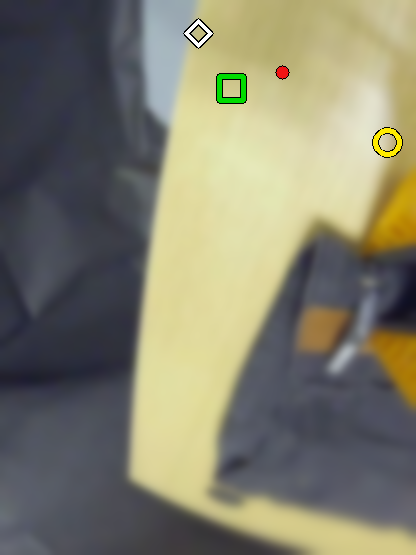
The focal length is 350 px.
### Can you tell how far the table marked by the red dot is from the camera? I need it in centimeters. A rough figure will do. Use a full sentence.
The camera is separated from the table marked by the red dot by 11 centimetres.

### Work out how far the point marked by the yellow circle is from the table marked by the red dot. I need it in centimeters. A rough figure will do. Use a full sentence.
The straight-line distance between the point marked by the yellow circle and the table marked by the red dot is 5 centimetres.

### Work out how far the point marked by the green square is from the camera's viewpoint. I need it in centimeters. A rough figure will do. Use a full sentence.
The camera depth at the point marked by the green square is 12 centimetres.

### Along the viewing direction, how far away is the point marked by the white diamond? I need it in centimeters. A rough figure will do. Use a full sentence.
The camera sees the point marked by the white diamond at a depth of 11 centimetres.

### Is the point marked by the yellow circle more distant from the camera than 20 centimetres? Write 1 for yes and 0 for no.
0

